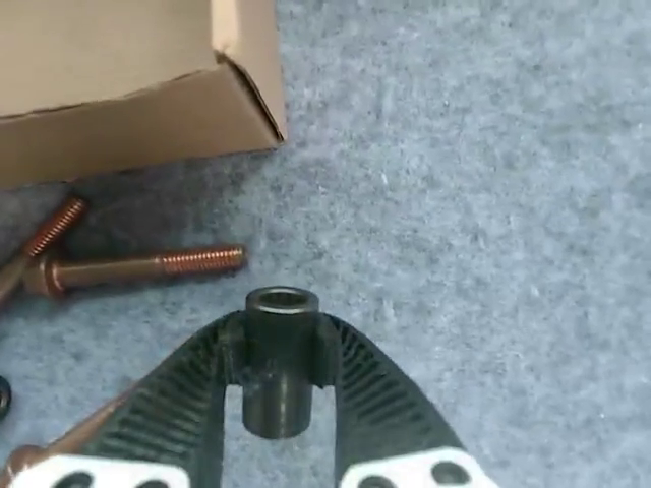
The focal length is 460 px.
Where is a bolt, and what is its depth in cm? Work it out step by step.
Pixel: (48, 277)
Edges: (23, 277), (243, 266)
Apparent size = sqrt((243 - 23)^2 + (277 - 266)^2) = 220 px
Real size: about 7.4 cm
Distance from the camera = focal length * real size / apparent size = 460 * 7.4 / 220 = 15.5 cm
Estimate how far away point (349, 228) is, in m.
0.157
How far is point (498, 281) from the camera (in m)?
0.151
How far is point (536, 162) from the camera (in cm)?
15.2
